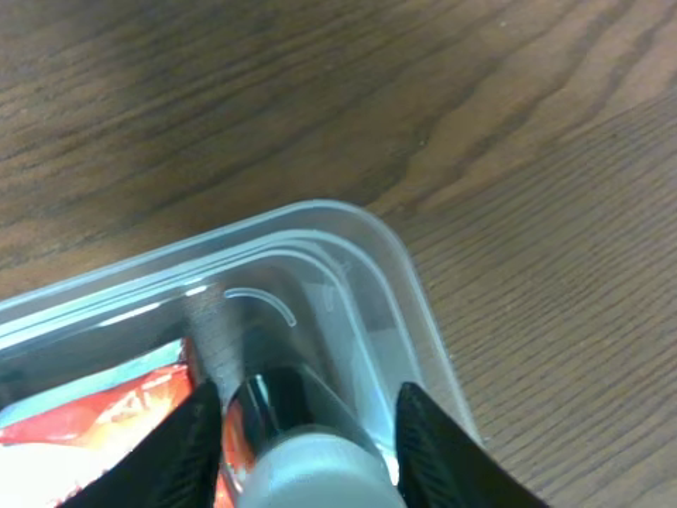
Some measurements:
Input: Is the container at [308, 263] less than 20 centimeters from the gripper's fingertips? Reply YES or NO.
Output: YES
